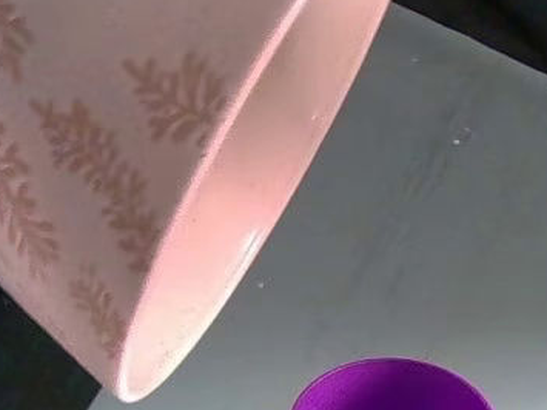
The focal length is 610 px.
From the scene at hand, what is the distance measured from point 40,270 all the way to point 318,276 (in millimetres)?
695

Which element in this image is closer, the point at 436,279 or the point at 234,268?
the point at 234,268

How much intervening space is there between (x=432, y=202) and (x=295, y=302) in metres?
0.237

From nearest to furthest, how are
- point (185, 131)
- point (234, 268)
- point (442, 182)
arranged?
point (185, 131)
point (234, 268)
point (442, 182)

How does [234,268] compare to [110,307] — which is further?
[234,268]

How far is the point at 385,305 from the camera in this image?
2.564 ft

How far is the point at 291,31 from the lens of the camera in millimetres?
193

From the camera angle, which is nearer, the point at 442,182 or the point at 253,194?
the point at 253,194

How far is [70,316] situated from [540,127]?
89.2 cm

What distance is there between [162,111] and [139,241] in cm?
1.9

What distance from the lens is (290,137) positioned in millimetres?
209

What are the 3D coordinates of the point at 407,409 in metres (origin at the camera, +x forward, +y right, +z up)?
(0.159, 0.036, -0.055)

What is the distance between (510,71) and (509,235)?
0.860 ft

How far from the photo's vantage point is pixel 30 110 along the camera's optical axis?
9.8 centimetres

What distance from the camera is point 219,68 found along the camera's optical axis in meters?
0.087

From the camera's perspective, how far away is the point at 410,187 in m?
0.834

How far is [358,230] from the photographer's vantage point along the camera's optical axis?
811mm

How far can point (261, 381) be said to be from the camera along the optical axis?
74.7 cm

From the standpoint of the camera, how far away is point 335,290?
0.785 metres

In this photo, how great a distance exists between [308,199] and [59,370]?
0.498 metres

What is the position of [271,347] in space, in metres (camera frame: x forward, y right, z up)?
(0.760, -0.001, -0.179)

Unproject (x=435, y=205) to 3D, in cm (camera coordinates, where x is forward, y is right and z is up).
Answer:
(82.7, 22.6, -0.1)

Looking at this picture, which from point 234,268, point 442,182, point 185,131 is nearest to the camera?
point 185,131
